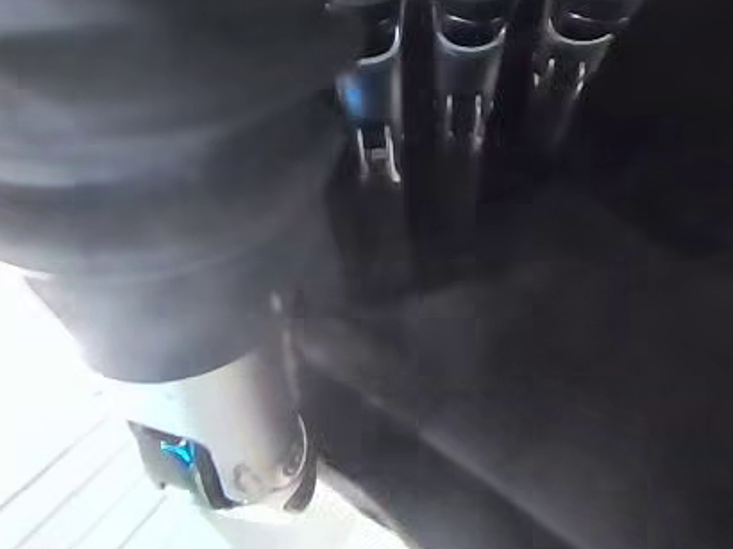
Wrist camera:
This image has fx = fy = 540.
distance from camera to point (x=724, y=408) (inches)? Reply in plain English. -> I'd estimate 3.2 inches.
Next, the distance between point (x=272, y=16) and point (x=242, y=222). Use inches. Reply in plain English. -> Close to 0.9 inches.
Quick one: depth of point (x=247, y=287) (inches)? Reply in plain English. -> 2.7 inches or so.
